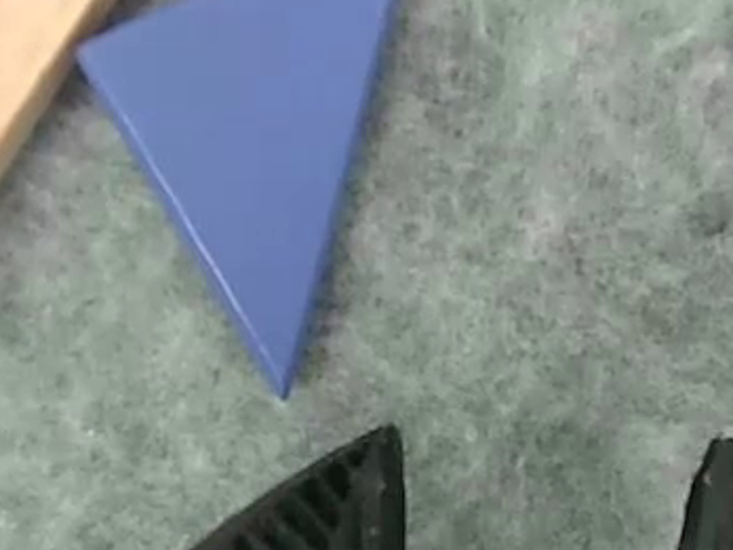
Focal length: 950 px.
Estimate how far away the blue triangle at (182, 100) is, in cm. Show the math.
Actual span ≈ 3.2 cm
Opposite edges: (88, 75), (355, 146)
Span in pixels = sqrt((355 - 88)^2 + (146 - 75)^2) = 276 px
Distance from the camera = focal length * actual span / span in pixels = 950 * 3.2 / 276 = 11.0 cm
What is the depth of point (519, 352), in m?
0.133
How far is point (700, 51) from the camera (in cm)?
13.8
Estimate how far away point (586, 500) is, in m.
0.136
